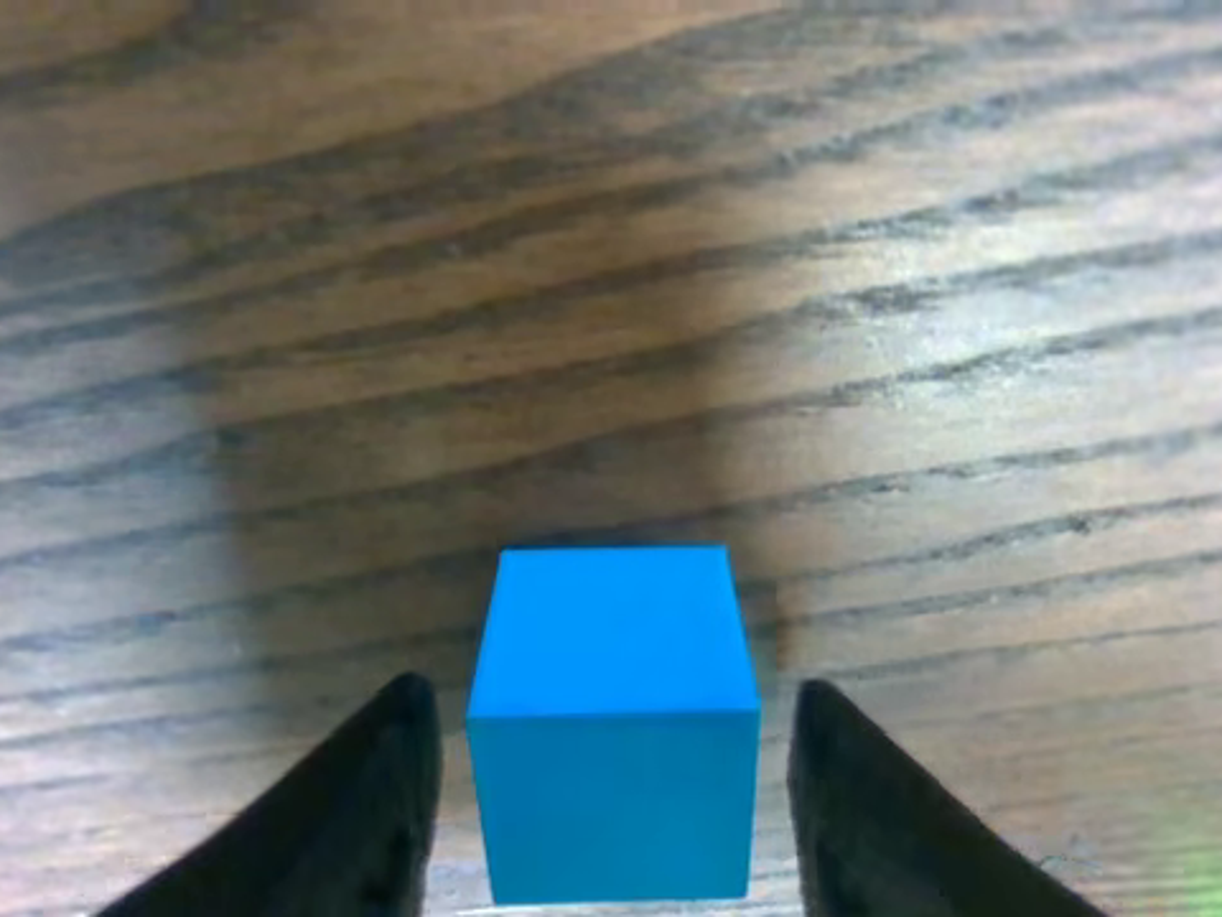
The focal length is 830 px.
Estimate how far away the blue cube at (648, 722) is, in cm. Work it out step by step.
Real size ≈ 2.6 cm
Edges: (469, 728), (757, 719)
Size in pixels = sqrt((757 - 469)^2 + (728 - 719)^2) = 288 px
Depth = focal length * real size / size in pixels = 830 * 2.6 / 288 = 7.5 cm
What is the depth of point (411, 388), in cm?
8.5
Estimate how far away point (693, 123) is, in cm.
7.4
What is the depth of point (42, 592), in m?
0.095
